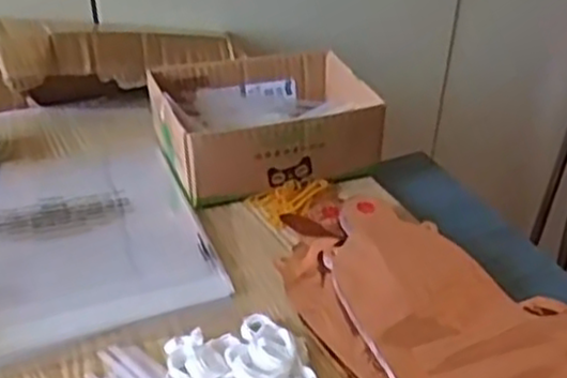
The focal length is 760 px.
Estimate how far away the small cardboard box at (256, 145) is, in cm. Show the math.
Edge pixels: (158, 143), (386, 106)
True size ≈ 20.9 cm
Size in pixels = √((386 − 158)² + (143 − 106)²) = 231 px
Distance = focal length × true size ÷ size in pixels = 760 × 20.9 ÷ 231 = 68.8 cm
